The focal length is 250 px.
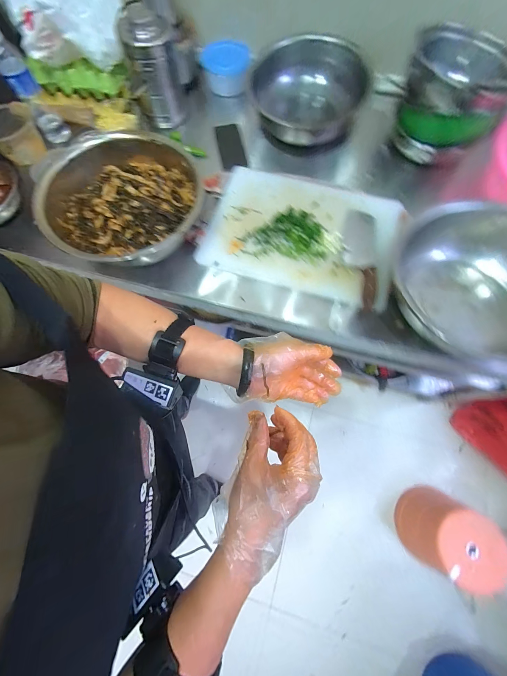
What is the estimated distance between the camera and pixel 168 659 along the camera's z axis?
0.207 meters

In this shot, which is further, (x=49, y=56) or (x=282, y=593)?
(x=282, y=593)

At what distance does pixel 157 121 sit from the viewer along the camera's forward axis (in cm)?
78.7

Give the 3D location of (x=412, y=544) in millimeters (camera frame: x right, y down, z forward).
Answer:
(640, 833, 1021)

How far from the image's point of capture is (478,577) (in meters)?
0.853

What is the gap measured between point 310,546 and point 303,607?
22.7 centimetres

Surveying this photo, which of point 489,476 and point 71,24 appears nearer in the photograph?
point 71,24

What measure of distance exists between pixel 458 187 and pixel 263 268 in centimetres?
60.4

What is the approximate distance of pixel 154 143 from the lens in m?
0.639

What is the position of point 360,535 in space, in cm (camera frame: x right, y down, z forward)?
(47.2, 87.6, 112.3)

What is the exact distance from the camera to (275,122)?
27.94 inches

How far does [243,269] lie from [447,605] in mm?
1533

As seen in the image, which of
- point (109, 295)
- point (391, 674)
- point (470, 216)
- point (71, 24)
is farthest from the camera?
point (391, 674)

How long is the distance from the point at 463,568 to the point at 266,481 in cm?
118.2

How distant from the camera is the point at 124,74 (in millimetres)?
734

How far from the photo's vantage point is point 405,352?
55.5 cm

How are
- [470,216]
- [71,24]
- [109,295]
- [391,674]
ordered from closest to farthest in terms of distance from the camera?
[109,295]
[470,216]
[71,24]
[391,674]

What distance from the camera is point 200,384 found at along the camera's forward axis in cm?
130.3

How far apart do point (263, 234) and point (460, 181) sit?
1.855 feet

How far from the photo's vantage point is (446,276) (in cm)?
58.9

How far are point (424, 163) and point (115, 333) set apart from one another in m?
0.884

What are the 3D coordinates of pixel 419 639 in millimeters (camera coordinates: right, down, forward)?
(685, 1243, 1046)

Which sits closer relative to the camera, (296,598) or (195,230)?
(195,230)
